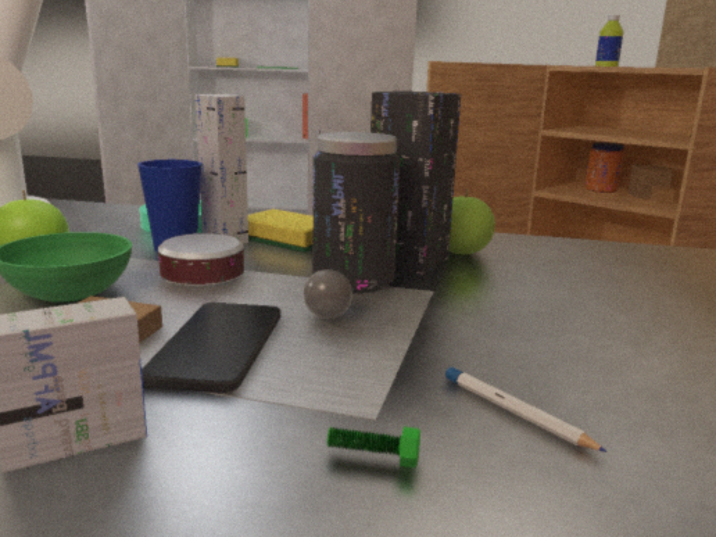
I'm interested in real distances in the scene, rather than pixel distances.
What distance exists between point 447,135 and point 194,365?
376 mm

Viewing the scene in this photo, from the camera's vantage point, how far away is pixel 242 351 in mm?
469

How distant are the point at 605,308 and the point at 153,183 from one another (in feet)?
1.602

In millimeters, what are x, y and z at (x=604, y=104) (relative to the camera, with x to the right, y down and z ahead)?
(720, -478, 1884)

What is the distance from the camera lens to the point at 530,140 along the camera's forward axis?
175.5 centimetres

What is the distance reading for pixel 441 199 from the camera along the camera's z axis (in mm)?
697

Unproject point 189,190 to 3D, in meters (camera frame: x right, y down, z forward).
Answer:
(-0.189, -0.087, 0.718)

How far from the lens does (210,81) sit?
2.637 metres

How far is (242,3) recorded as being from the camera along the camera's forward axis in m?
2.556

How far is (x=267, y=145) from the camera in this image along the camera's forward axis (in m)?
2.724

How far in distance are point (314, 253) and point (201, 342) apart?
182mm

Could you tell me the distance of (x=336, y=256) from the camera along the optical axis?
1.995 feet

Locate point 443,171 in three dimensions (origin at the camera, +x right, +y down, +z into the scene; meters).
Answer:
(0.091, -0.103, 0.686)

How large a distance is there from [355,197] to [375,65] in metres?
1.946

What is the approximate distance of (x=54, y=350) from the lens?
33.3 cm

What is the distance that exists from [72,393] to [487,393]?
10.05 inches

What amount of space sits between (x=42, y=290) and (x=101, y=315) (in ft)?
0.799

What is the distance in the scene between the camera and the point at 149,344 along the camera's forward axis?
19.48 inches
